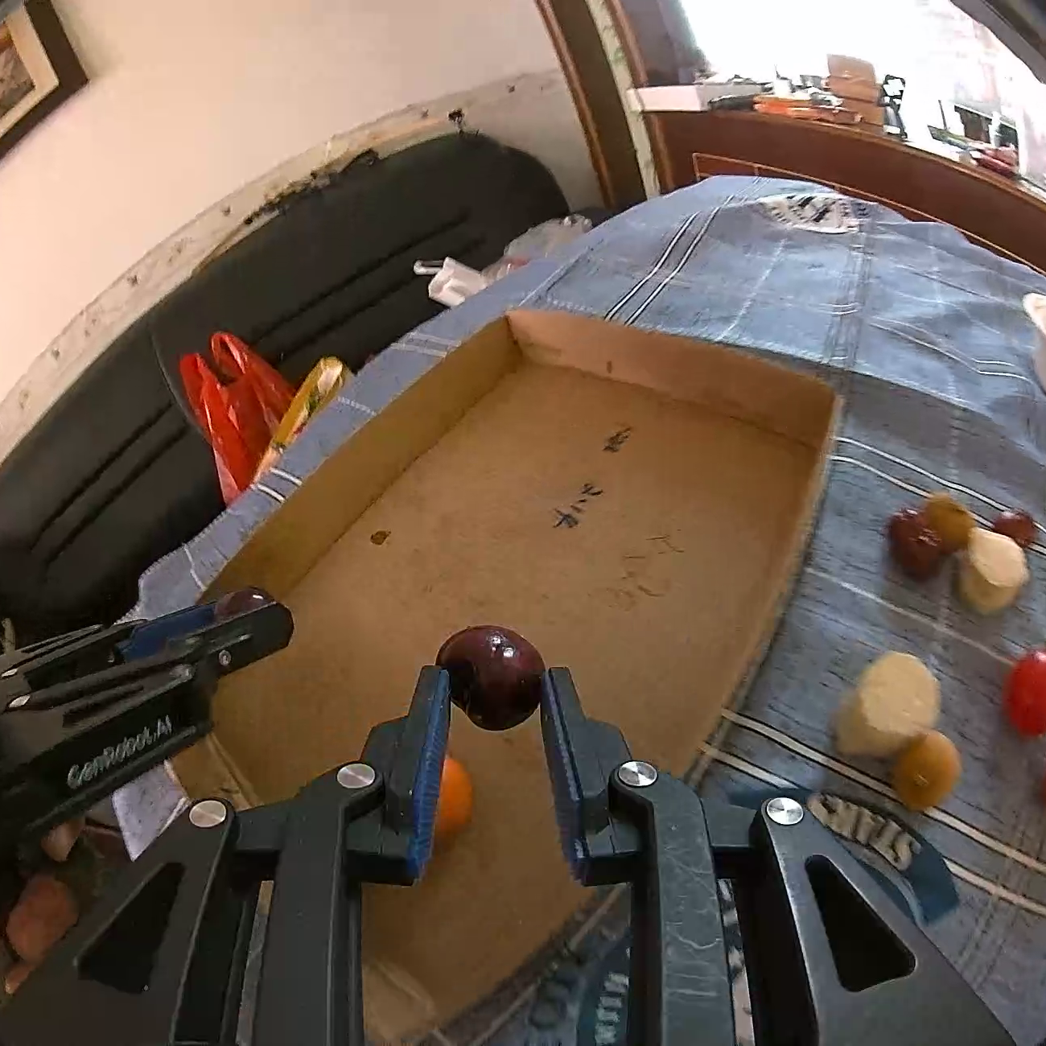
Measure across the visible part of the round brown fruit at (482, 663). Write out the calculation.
Real size ≈ 2.8 cm
Edge pixels: (453, 635), (531, 712)
Apparent size = sqrt((531 - 453)^2 + (712 - 635)^2) = 110 px
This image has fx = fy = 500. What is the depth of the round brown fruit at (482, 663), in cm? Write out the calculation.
Distance = focal length * real size / apparent size = 500 * 2.8 / 110 = 12.7 cm
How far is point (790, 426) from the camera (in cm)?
20.5
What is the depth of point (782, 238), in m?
0.333
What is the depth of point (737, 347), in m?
0.256
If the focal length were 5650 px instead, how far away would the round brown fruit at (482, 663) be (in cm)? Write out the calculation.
Distance = focal length * real size / apparent size = 5650 * 2.8 / 110 = 143.8 cm
